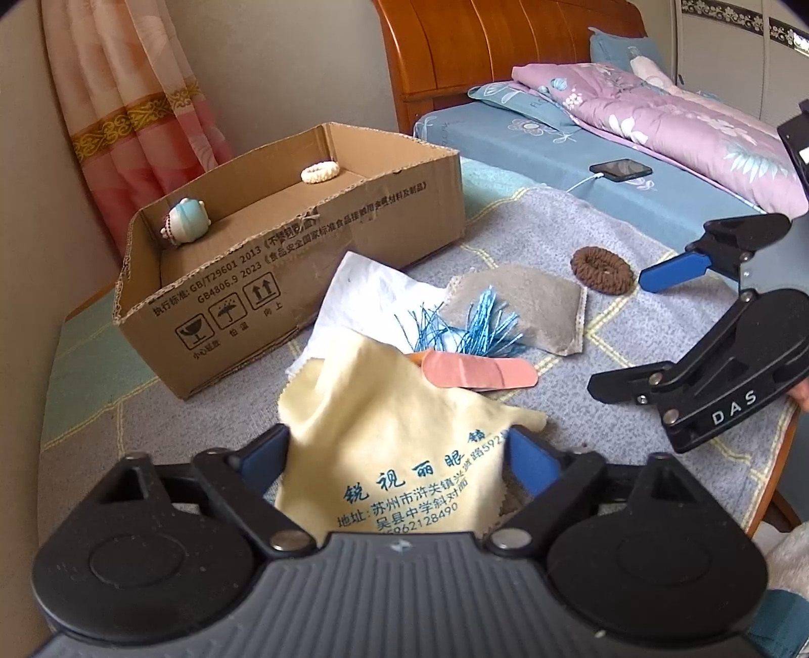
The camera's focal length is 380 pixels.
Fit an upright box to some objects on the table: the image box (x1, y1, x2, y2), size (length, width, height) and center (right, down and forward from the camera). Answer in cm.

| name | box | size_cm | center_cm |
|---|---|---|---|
| gray fabric pouch | [439, 264, 587, 356] | [9.0, 5.4, 2.2] | [6.8, -1.1, 22.1] |

